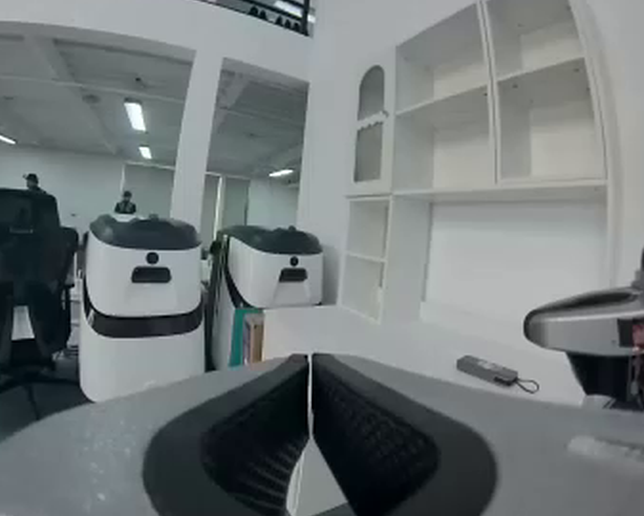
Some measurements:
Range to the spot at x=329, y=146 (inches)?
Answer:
76.5in
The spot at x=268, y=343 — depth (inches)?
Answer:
44.6in
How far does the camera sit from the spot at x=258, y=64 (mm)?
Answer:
2019mm
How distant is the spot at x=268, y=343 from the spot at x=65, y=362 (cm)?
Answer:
131.0cm
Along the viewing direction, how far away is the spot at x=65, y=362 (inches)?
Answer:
52.0in
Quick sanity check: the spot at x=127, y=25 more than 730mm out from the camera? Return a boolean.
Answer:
true
